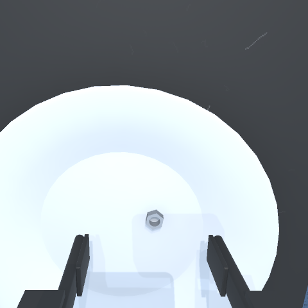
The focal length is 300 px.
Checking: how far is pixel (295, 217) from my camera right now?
7.6 inches.
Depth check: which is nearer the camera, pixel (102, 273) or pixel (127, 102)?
Pixel (127, 102).
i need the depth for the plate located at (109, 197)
7.1 inches.
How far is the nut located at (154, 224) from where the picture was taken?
7.2 inches.
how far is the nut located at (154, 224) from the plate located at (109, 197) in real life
1.2 inches.
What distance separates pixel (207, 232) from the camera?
7.4 inches.
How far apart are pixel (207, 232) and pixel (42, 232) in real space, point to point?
4.0 inches.
